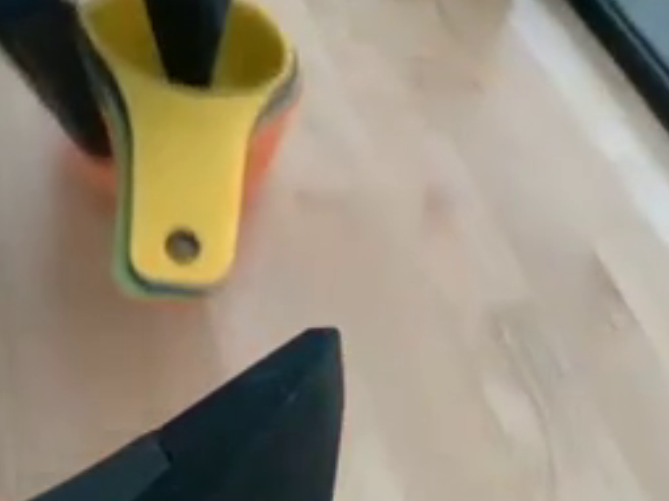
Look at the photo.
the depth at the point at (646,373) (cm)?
34.8

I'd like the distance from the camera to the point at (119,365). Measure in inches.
11.0

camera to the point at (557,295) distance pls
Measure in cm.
36.5

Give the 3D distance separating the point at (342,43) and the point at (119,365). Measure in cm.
22.9

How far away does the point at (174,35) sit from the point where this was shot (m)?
0.291

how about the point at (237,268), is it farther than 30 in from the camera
No.

